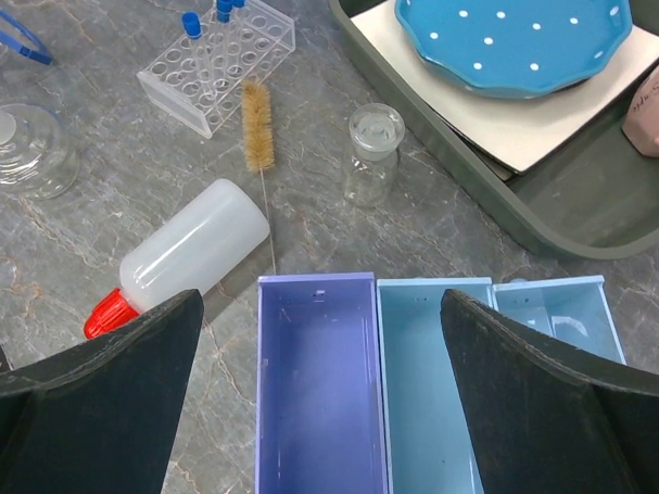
depth of pixel (579, 154) (cm) ... 38.4
viewer distance to pixel (616, 129) (cm) ... 39.4
3D dist pixel (110, 148) to pixel (506, 407) (cm) ... 39.3
spatial distance pixel (349, 381) to pixel (358, 393) (cm) ... 1.1
less depth (pixel (33, 73) vs pixel (358, 393)) ... pixel (358, 393)
pixel (349, 381) range from camera (cm) ... 31.6
pixel (110, 148) distance from viewpoint (cm) ... 38.2
distance from camera to pixel (506, 407) (cm) ... 9.9
